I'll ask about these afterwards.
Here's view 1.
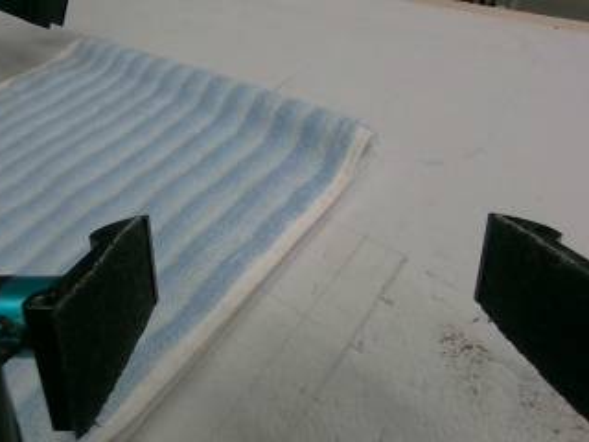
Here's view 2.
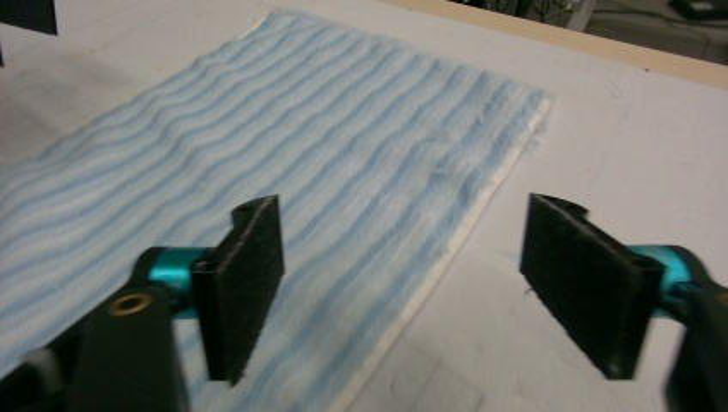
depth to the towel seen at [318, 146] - 23.1 cm
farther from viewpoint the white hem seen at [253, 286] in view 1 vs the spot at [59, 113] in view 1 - the spot at [59, 113] in view 1
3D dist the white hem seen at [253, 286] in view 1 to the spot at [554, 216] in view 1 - 13.8 cm
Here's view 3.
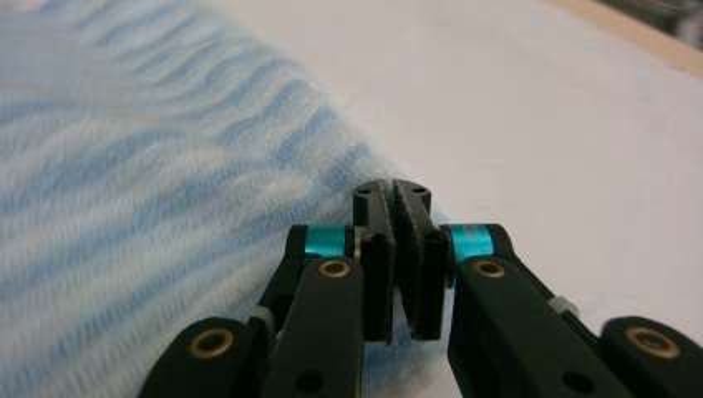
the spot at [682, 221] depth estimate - 16.3 cm
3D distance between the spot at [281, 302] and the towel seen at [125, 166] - 10.9 cm
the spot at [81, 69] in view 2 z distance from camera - 31.1 cm
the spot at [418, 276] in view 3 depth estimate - 8.2 cm
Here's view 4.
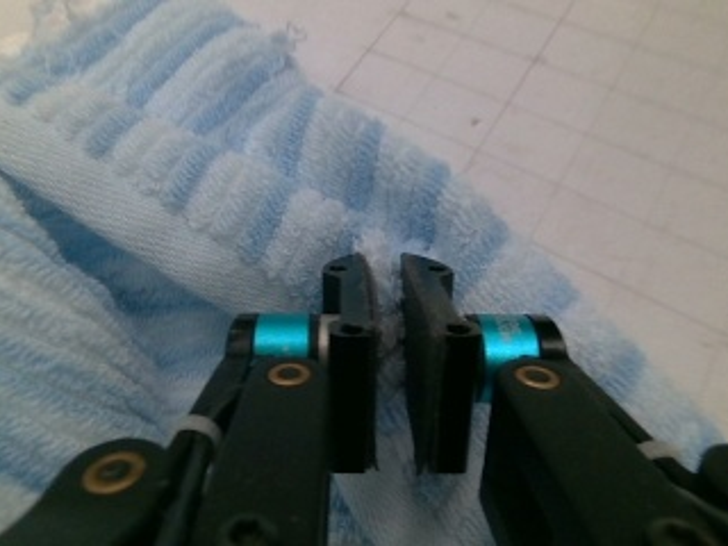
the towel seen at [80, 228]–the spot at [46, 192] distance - 0.9 cm
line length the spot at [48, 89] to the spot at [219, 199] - 5.3 cm
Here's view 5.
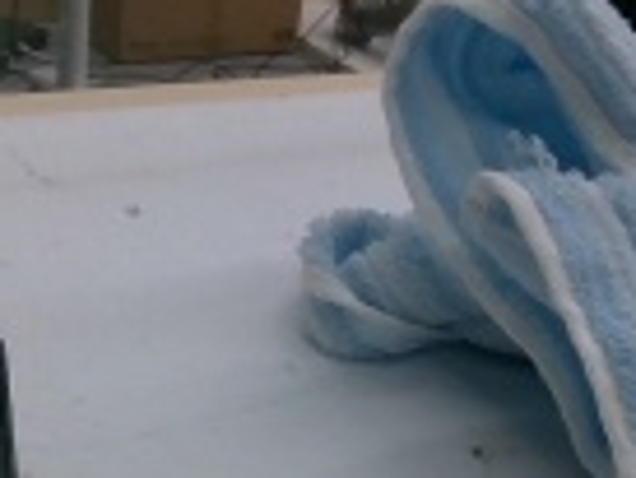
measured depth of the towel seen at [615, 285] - 22.6 cm
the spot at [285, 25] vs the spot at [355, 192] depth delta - 229.6 cm
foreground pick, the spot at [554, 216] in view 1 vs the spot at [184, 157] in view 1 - the spot at [554, 216] in view 1
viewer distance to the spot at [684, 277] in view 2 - 6.7 cm
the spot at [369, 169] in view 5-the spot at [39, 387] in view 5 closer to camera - the spot at [39, 387] in view 5
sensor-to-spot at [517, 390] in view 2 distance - 13.9 cm
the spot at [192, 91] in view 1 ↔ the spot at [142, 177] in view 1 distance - 8.7 cm
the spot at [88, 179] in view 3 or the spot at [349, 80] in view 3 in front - the spot at [88, 179] in view 3
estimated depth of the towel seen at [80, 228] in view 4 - 10.0 cm
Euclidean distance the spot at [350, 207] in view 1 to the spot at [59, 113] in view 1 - 20.8 cm
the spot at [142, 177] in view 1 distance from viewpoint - 21.4 cm
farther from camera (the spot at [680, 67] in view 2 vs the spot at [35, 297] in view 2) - the spot at [680, 67] in view 2
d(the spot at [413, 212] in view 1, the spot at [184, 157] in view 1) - 12.6 cm
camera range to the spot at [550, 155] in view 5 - 24.5 cm
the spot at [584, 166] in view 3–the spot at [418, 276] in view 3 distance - 13.6 cm
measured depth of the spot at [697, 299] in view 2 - 6.2 cm
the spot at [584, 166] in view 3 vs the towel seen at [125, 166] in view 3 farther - the spot at [584, 166] in view 3
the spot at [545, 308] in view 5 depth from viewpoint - 23.5 cm
